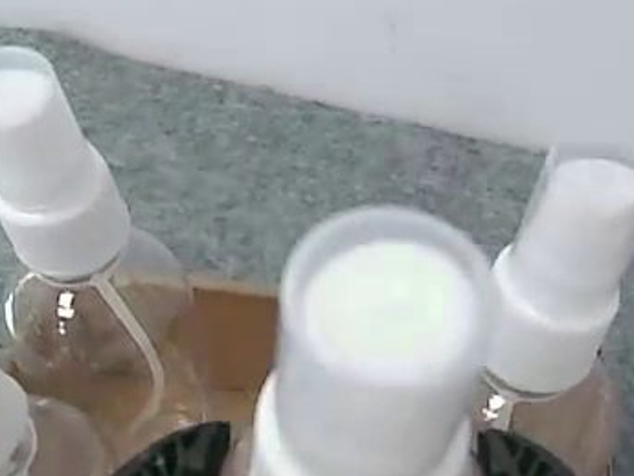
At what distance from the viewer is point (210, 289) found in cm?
25.7

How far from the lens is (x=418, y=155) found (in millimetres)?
353

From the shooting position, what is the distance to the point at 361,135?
0.365 meters

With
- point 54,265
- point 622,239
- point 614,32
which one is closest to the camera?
point 622,239

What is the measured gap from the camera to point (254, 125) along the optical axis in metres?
0.370

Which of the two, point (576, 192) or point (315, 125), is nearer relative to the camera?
point (576, 192)

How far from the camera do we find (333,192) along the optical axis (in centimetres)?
34.3

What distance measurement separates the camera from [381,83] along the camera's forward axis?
0.369 m

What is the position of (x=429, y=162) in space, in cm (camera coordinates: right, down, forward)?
(4.8, -3.2, 35.0)

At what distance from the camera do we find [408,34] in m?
0.345

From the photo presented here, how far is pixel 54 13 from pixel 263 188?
0.466 feet

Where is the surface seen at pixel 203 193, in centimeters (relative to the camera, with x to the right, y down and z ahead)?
(-4.6, -1.8, 34.0)

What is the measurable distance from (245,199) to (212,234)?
0.023 meters

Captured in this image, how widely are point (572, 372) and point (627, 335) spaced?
0.136 meters

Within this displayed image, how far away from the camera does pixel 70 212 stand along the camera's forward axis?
0.187 m

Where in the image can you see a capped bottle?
(366, 366)

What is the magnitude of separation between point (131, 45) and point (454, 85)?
0.505ft

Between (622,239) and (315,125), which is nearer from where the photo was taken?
(622,239)
